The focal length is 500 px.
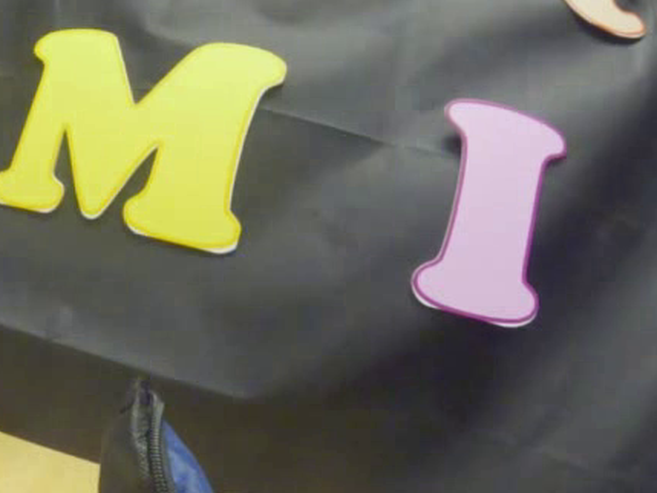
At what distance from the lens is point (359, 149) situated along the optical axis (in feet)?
1.965

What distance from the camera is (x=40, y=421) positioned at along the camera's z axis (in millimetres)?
556

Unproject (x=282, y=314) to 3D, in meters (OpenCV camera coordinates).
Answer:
(-0.052, 0.088, 0.574)

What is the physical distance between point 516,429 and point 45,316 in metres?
0.632

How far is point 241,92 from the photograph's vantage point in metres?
0.602

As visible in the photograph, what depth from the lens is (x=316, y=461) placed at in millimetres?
596

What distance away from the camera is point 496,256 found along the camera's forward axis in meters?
0.559

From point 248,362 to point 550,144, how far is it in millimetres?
485

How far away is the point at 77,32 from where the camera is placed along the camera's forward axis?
600 millimetres

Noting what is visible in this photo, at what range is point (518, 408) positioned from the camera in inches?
23.03

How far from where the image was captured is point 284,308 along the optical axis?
0.574 metres

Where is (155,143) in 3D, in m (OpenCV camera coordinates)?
(-0.203, -0.154, 0.592)

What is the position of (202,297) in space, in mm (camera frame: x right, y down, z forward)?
(-146, 66, 575)

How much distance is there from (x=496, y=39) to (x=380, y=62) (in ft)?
0.594

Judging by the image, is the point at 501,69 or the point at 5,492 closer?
the point at 5,492

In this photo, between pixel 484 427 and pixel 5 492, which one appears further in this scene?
pixel 484 427

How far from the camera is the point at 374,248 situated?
0.578m

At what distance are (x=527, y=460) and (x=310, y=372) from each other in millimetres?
328

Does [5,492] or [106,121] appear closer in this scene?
[5,492]

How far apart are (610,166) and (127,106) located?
0.622 meters

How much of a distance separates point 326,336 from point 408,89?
0.364 m
